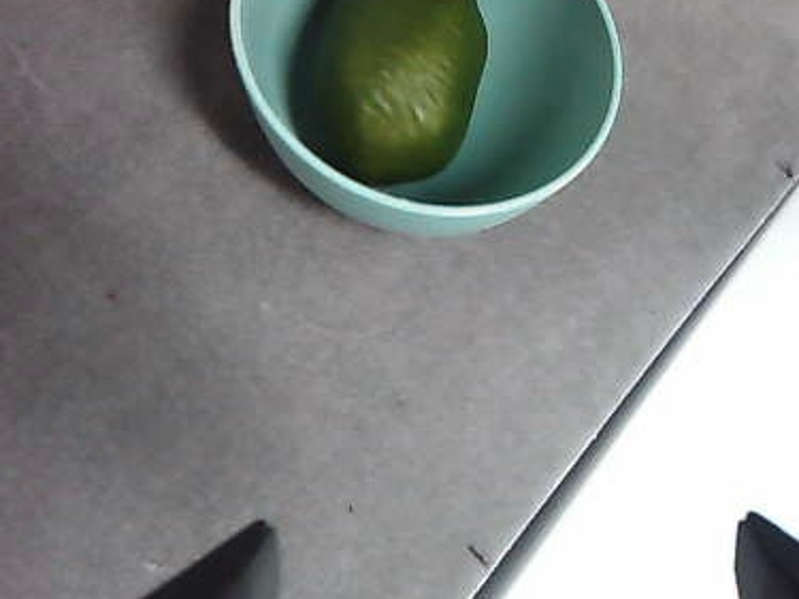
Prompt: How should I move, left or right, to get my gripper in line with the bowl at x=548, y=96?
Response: right

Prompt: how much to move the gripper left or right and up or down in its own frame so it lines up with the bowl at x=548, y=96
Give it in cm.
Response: 1.2 right, 2.3 up

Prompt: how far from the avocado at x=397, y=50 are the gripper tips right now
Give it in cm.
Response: 20.9

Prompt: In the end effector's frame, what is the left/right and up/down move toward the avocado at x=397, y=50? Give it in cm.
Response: 3.6 left, 4.2 up

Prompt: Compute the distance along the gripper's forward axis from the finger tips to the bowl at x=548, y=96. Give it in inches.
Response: 9.4

